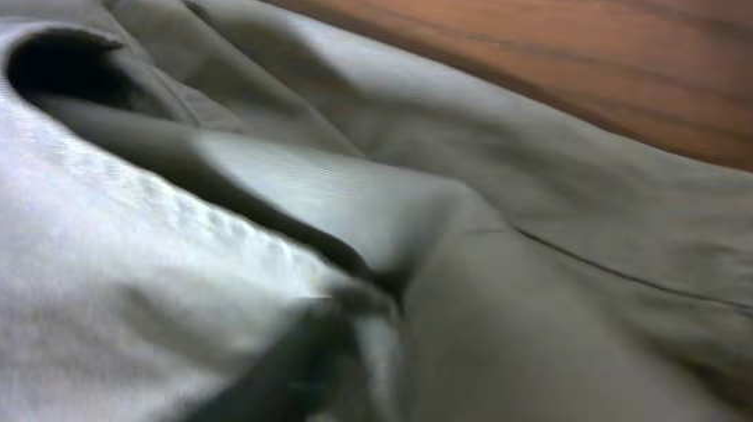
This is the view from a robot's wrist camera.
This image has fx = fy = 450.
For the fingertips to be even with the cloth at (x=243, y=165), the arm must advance 1.5 in.
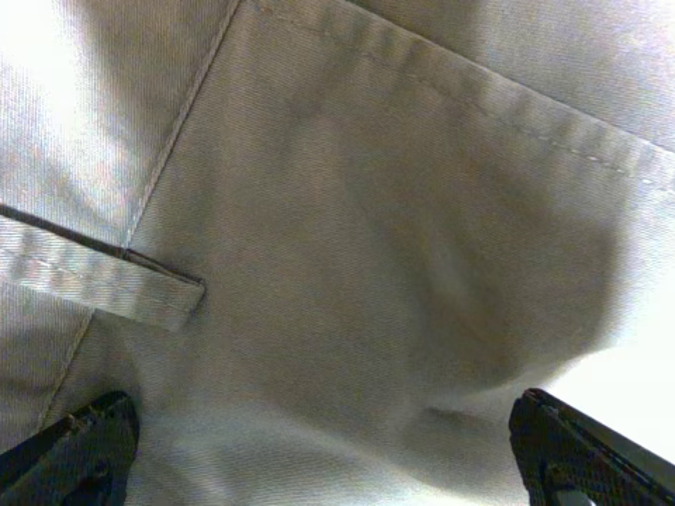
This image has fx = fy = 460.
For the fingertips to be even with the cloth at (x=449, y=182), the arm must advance 1.1 in.
